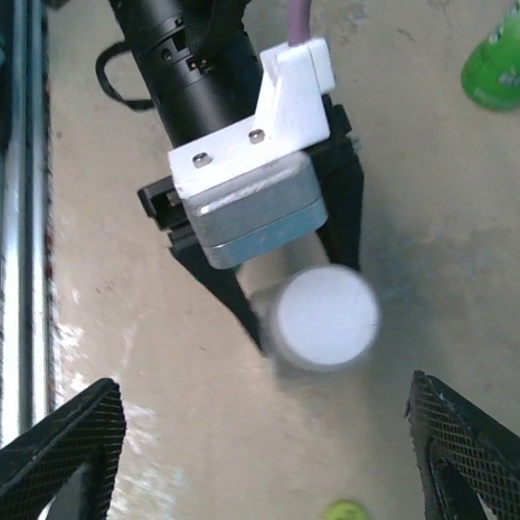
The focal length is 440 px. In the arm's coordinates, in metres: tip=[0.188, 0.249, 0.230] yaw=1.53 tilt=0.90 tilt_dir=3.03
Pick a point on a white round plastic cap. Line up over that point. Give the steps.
White round plastic cap: at (323, 324)
Going straight down, the gripper lands at: (239, 430)
Error right in the picture ≈ 0.026 m
Error up in the picture ≈ 0.031 m
Picture right, in the arm's axes = (cos(yaw), sin(yaw)) = (cos(1.53), sin(1.53)) = (0.041, 0.999)
Picture up, in the arm's axes = (-sin(yaw), cos(yaw)) = (-0.999, 0.041)
Move = error right × picture right + error up × picture up = 0.026 × (0.041, 0.999) + 0.031 × (-0.999, 0.041) = (-0.030, 0.027) m
New position = tip + move = (0.188, 0.249) + (-0.030, 0.027) = (0.158, 0.276) m
Length of the move = √((-0.030)² + 0.027²) = 0.040 m
Lined up before moving (within 0.02 m)? 0.040 ≥ 0.02, so no
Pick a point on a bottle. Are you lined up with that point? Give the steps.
Bottle: at (502, 71)
Going straight down, the gripper lands at: (239, 430)
Error right in the picture ≈ 0.235 m
Error up in the picture ≈ 0.304 m
Picture right, in the arm's axes = (cos(yaw), sin(yaw)) = (cos(1.53), sin(1.53)) = (0.041, 0.999)
Picture up, in the arm's axes = (-sin(yaw), cos(yaw)) = (-0.999, 0.041)
Move = error right × picture right + error up × picture up = 0.235 × (0.041, 0.999) + 0.304 × (-0.999, 0.041) = (-0.294, 0.247) m
New position = tip + move = (0.188, 0.249) + (-0.294, 0.247) = (-0.106, 0.496) m
Length of the move = √((-0.294)² + 0.247²) = 0.384 m
Lined up (within 0.02 m)? 0.384 ≥ 0.02, so no
